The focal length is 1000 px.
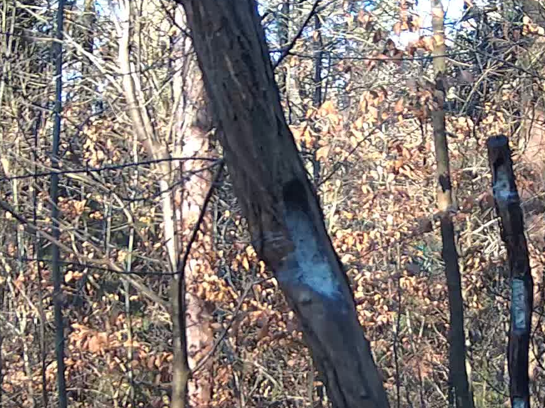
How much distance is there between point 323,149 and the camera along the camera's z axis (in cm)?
919

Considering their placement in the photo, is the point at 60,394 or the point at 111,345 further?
the point at 111,345

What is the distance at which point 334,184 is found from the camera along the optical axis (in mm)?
10307

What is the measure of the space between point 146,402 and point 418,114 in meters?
4.42

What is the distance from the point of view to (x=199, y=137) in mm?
8582

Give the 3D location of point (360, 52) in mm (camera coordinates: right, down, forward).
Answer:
(788, -1368, 8968)

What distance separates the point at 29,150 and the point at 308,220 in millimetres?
6231

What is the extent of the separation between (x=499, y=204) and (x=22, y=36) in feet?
23.2

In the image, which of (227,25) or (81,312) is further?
(81,312)

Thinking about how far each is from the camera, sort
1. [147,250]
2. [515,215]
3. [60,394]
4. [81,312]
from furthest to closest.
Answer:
[81,312] > [147,250] > [60,394] > [515,215]

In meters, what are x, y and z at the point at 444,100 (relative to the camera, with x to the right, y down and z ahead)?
(1.40, -0.85, 8.08)

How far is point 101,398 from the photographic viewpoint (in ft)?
34.7

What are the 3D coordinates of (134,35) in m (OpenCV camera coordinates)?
(-1.09, -1.36, 8.24)

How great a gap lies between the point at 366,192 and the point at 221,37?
6290mm

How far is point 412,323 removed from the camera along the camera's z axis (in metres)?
10.5

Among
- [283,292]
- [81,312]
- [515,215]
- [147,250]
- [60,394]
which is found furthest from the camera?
[81,312]

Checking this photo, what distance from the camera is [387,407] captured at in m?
3.81

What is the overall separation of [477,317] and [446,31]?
11.2 ft

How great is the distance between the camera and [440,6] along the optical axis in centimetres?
819

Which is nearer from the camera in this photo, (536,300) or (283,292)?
(283,292)

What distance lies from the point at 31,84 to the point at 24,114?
0.31 meters

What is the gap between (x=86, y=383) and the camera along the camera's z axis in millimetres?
10681

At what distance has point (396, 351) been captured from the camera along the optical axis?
928 cm
